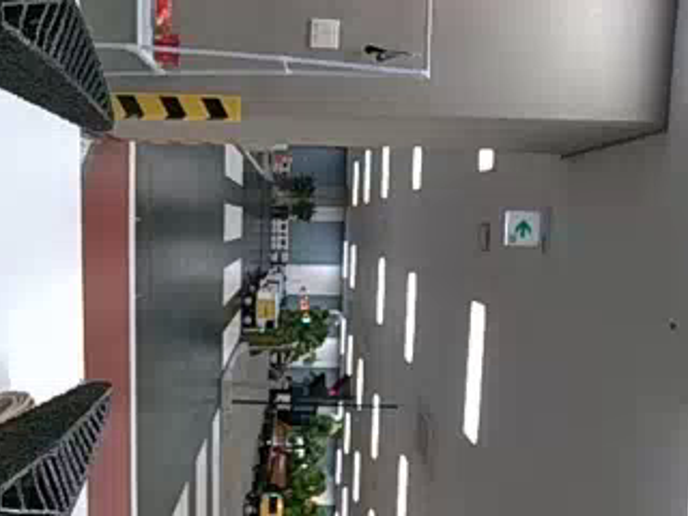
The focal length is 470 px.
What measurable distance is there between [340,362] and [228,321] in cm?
587.4

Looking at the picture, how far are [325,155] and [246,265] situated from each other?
4.84m

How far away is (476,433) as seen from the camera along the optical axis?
423.7 centimetres

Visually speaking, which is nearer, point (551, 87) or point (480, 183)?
point (551, 87)

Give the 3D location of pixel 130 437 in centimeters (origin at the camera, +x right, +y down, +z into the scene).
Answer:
(-144.8, 121.7, 302.3)

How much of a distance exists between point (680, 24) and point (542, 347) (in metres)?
1.93

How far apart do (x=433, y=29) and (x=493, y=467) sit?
3.41 meters

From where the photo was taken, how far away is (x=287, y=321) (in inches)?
384.84

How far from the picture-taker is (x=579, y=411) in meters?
2.79

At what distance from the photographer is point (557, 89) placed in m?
2.12

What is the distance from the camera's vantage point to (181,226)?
4292 millimetres

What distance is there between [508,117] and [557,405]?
6.189 feet

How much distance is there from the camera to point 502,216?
388.7cm

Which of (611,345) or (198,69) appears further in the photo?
(611,345)

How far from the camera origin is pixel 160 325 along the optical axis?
3.65 metres

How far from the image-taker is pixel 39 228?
466mm

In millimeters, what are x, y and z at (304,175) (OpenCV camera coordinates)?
(-1103, -2248, 12594)

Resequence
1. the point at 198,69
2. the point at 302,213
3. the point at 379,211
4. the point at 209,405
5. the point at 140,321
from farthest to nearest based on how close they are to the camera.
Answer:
1. the point at 302,213
2. the point at 379,211
3. the point at 209,405
4. the point at 140,321
5. the point at 198,69

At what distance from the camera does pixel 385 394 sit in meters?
8.36

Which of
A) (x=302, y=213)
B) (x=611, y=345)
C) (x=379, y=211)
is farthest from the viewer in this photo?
(x=302, y=213)

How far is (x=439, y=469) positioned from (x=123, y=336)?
154.80 inches

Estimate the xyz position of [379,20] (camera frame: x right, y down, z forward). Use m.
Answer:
(0.151, -1.038, 2.040)
